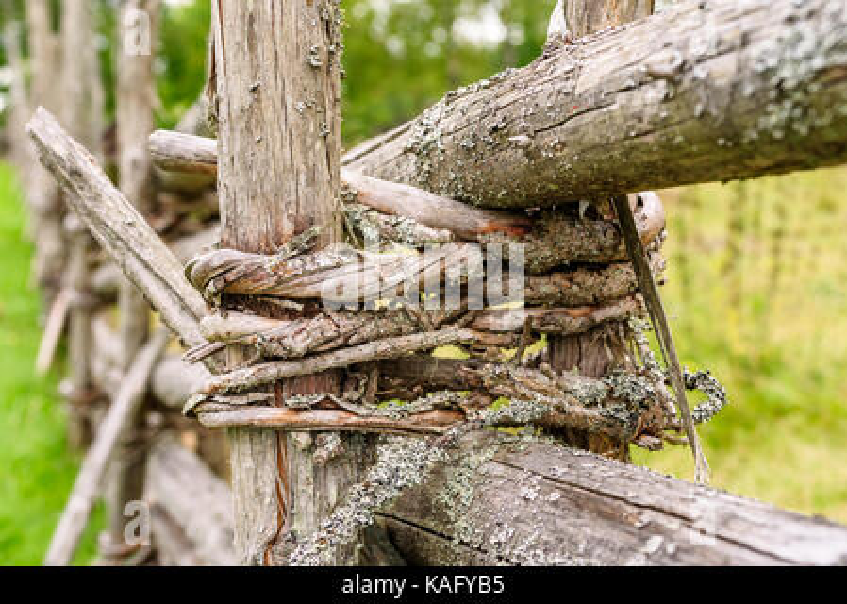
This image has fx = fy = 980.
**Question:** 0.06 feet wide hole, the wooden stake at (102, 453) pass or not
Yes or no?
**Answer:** No.

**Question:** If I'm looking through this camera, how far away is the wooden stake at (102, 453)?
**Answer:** 5.0 feet.

